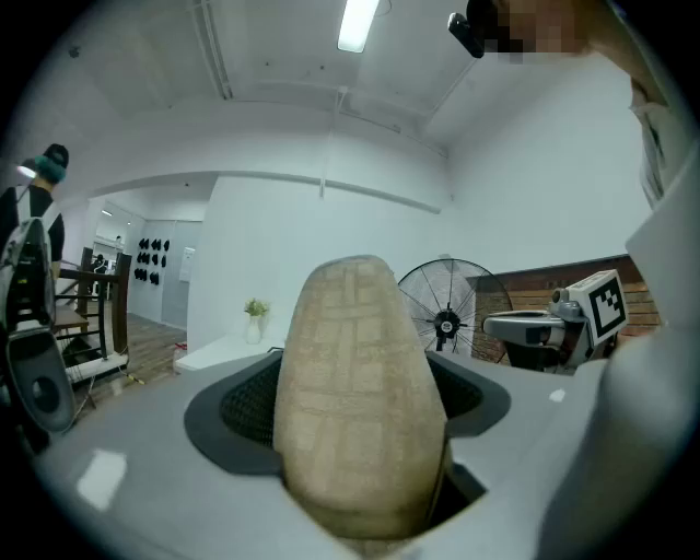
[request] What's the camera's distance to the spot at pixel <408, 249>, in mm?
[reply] ~1474 mm
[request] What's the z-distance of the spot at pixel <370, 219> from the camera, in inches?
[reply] ~55.5 in
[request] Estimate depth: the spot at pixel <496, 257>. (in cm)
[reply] ~106.9 cm
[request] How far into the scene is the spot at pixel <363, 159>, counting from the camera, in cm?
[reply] ~140.3 cm
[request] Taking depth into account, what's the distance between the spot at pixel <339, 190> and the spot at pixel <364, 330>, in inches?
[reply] ~60.0 in
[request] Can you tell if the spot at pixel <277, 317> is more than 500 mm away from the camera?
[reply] Yes
